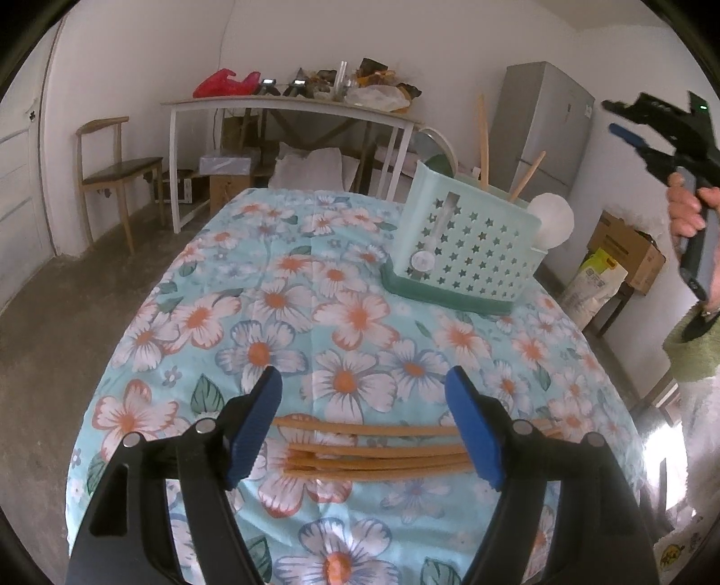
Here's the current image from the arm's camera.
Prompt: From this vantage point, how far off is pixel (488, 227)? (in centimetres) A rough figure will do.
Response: From where the picture was taken, pixel (488, 227) is about 25 centimeters away.

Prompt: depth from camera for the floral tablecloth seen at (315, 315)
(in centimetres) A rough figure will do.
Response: Relative to the camera, the floral tablecloth seen at (315, 315) sits at a depth of 24 centimeters.

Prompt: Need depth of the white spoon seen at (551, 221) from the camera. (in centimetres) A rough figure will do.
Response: The depth at the white spoon seen at (551, 221) is 27 centimeters.

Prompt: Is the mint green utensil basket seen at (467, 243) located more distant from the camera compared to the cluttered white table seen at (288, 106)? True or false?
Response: False

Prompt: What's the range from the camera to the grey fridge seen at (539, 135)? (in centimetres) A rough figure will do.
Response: By my estimate, the grey fridge seen at (539, 135) is 141 centimeters from the camera.

